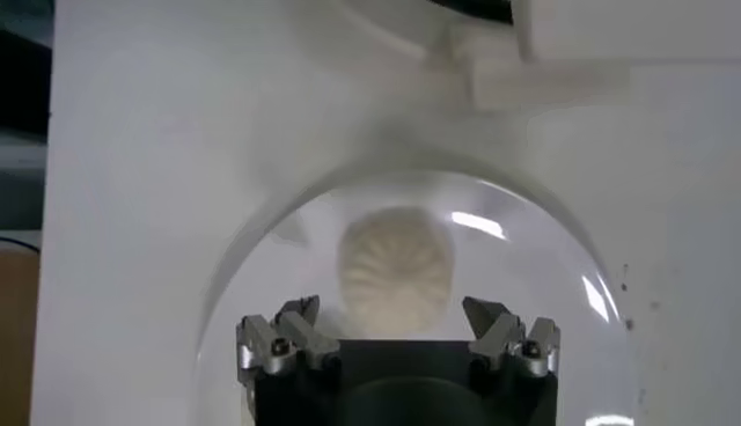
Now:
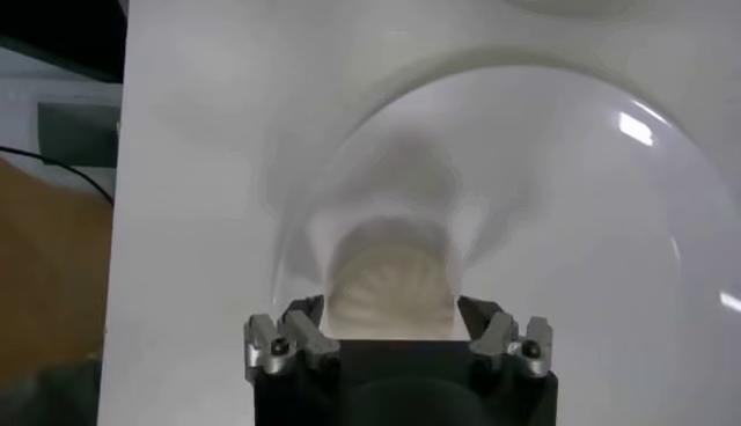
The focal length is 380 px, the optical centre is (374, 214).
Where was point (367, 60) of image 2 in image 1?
[277, 163]
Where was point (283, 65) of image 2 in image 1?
[198, 172]
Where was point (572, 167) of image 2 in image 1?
[466, 250]
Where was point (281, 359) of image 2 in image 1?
on the gripper
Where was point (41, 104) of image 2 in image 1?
out of view
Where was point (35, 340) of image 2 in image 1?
out of view
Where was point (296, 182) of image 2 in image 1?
[216, 280]
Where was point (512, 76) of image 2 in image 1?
[404, 177]
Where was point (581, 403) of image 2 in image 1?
out of view
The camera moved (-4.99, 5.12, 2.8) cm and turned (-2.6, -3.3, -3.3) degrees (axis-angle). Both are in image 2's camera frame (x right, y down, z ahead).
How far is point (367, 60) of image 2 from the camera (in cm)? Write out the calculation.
Same point in image 1: (277, 163)
Lens distortion: small
Without the rotation = (277, 163) rotated by (2.6, 3.3, 3.3) degrees = (303, 141)
Disparity in y = 141 - 60 = 81 px
Pixels from centre = 141 - 214 = -73 px
Depth = (focal length * move down - pixels from centre * move ahead) / disparity = (380 * 5.12 - (-73) * 2.8) / 81 = (1945.6 - (-204.4)) / 81 = 2150 / 81 = 26.5 cm
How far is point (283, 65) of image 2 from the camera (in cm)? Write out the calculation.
Same point in image 1: (198, 172)
Lens distortion: small
Without the rotation = (198, 172) rotated by (2.6, 3.3, 3.3) degrees = (226, 146)
Disparity in y = 146 - 65 = 81 px
Pixels from centre = 146 - 214 = -68 px
Depth = (focal length * move down - pixels from centre * move ahead) / disparity = (380 * 5.12 - (-68) * 2.8) / 81 = (1945.6 - (-190.4)) / 81 = 2136 / 81 = 26.4 cm
